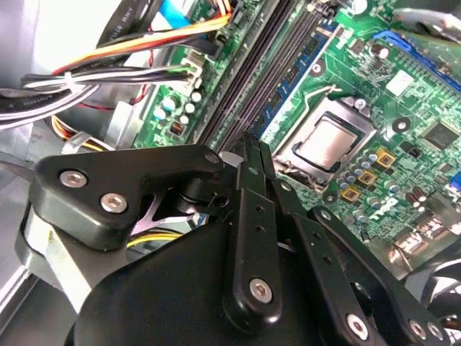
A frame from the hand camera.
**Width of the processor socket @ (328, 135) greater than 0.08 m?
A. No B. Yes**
A. No

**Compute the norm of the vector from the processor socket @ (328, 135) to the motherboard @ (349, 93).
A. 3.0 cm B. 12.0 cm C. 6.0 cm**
A. 3.0 cm

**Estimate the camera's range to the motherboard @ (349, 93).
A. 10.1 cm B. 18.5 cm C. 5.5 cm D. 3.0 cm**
B. 18.5 cm

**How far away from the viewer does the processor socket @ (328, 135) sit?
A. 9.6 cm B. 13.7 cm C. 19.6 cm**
C. 19.6 cm

